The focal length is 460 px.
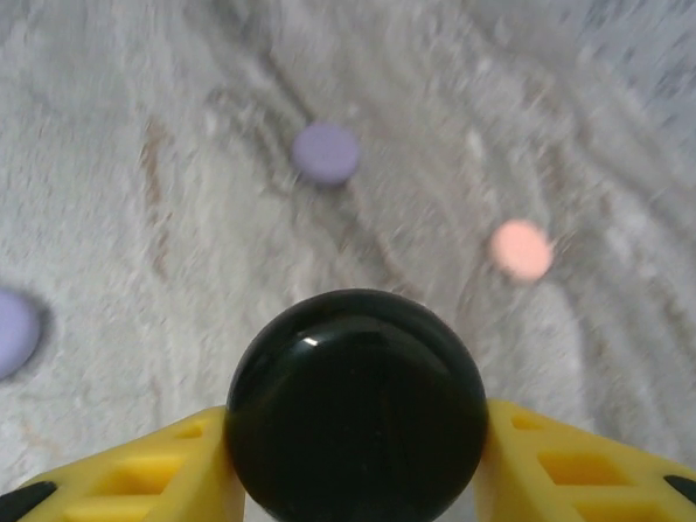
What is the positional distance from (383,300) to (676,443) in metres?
0.361

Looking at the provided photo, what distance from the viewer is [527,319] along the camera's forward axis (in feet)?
1.110

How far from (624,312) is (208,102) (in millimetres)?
368

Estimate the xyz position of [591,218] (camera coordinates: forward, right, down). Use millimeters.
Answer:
(404, 219, -38)

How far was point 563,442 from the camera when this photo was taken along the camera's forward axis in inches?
2.87

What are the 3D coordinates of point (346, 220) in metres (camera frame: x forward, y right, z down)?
(0.330, -0.001, -0.030)

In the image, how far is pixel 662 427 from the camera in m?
0.331

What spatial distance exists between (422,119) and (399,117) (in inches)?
0.84

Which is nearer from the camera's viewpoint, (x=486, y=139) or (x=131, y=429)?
(x=131, y=429)

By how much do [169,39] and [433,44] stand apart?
24.6cm

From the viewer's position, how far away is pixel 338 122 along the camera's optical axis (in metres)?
0.368

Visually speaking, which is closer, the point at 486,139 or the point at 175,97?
the point at 175,97

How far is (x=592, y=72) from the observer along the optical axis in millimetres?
509

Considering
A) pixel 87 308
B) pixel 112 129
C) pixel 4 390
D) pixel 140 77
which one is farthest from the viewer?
pixel 140 77

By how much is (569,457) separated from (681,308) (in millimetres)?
407

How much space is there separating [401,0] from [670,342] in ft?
1.332

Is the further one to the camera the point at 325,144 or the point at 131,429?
the point at 325,144

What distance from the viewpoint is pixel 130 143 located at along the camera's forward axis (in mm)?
306

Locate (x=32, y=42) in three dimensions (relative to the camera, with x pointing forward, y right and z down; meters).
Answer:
(0.317, -0.221, -0.153)

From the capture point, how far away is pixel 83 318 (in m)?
0.253

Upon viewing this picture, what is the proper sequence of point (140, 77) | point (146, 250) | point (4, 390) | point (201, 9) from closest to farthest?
point (4, 390)
point (146, 250)
point (140, 77)
point (201, 9)

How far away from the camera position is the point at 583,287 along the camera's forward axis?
0.367m

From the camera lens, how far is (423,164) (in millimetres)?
374
